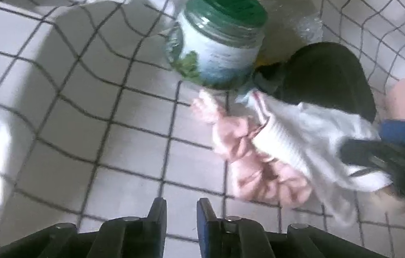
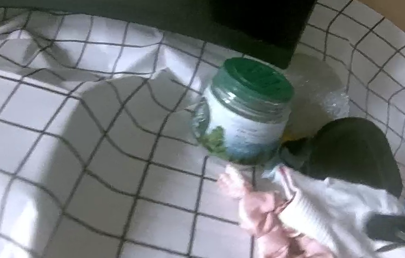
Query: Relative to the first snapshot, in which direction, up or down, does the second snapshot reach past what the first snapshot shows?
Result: up
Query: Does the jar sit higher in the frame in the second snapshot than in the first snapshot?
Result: no
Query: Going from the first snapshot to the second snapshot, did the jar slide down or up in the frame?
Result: down
